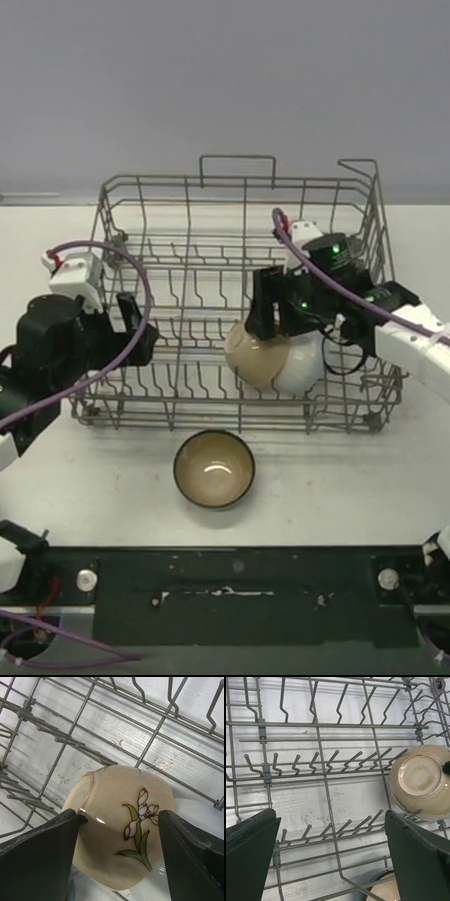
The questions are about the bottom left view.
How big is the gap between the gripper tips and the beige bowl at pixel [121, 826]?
0.4 inches.

